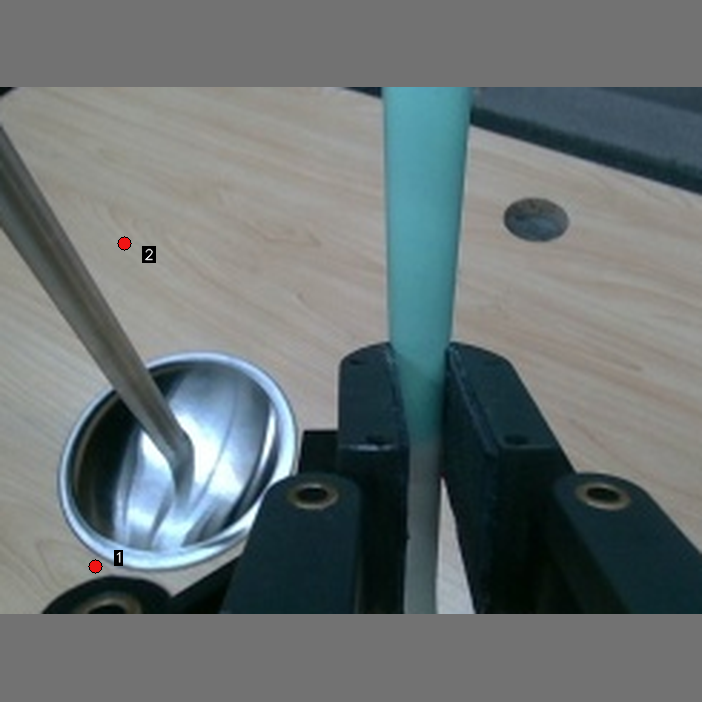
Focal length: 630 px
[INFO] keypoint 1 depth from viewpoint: 35 centimetres.
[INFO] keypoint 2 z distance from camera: 51 centimetres.
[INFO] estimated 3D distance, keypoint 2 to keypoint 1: 26 centimetres.
